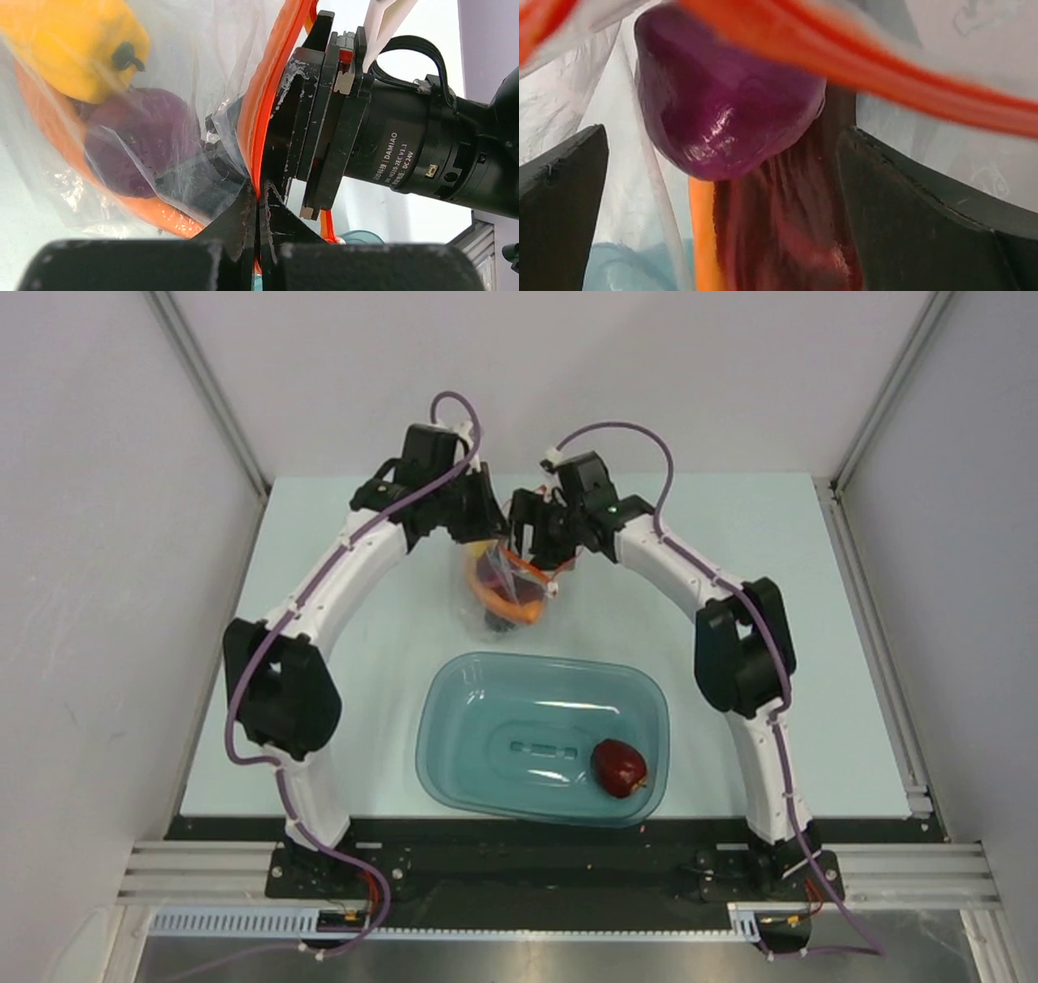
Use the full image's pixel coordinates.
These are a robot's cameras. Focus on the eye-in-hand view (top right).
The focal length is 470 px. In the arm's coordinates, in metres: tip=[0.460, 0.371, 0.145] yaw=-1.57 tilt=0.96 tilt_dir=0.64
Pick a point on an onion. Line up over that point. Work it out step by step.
Onion: at (720, 102)
Going straight down, the gripper lands at: (719, 130)
Error right in the image ≈ 0.000 m
Error up in the image ≈ 0.009 m
Image right, in the arm's axes = (cos(yaw), sin(yaw)) = (cos(-1.57), sin(-1.57)) = (0.001, -1.000)
Image up, in the arm's axes = (-sin(yaw), cos(yaw)) = (1.000, 0.001)
Move = error right * image right + error up * image up = 0.000 * (0.001, -1.000) + 0.009 * (1.000, 0.001) = (0.009, 0.000) m
New position = tip + move = (0.460, 0.371) + (0.009, 0.000) = (0.469, 0.371) m
Distance to move = sqrt(0.009^2 + 0.000^2) = 0.009 m
Already lined up (within 0.02 m)? 0.009 < 0.02, so yes
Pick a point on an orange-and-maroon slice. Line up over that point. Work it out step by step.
Orange-and-maroon slice: at (791, 268)
Going straight down, the gripper lands at: (719, 130)
Error right in the image ≈ 0.001 m
Error up in the image ≈ -0.070 m
Image right, in the arm's axes = (cos(yaw), sin(yaw)) = (cos(-1.57), sin(-1.57)) = (0.001, -1.000)
Image up, in the arm's axes = (-sin(yaw), cos(yaw)) = (1.000, 0.001)
Move = error right * image right + error up * image up = 0.001 * (0.001, -1.000) + (-0.070) * (1.000, 0.001) = (-0.070, -0.001) m
New position = tip + move = (0.460, 0.371) + (-0.070, -0.001) = (0.390, 0.370) m
Distance to move = sqrt((-0.070)^2 + (-0.001)^2) = 0.070 m
Already lined up (within 0.02 m)? 0.070 >= 0.02, so no
